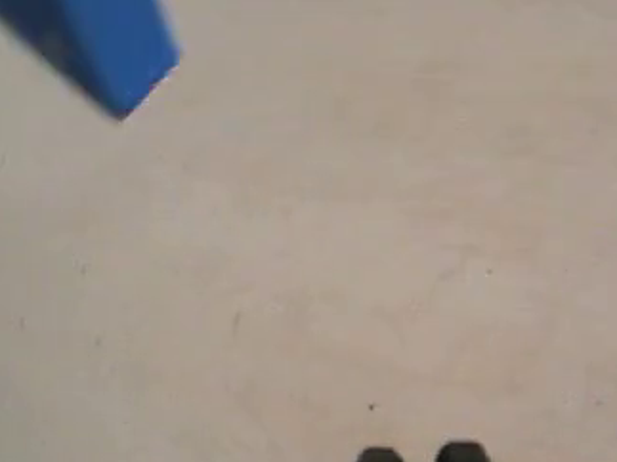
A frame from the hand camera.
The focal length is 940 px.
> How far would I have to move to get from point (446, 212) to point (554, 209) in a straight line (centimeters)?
~5.5 centimeters
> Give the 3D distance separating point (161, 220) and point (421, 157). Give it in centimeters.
~16.3 centimeters
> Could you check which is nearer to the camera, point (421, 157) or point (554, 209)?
point (554, 209)
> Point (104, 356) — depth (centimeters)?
~49.6 centimeters
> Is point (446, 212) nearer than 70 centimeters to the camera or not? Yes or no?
yes
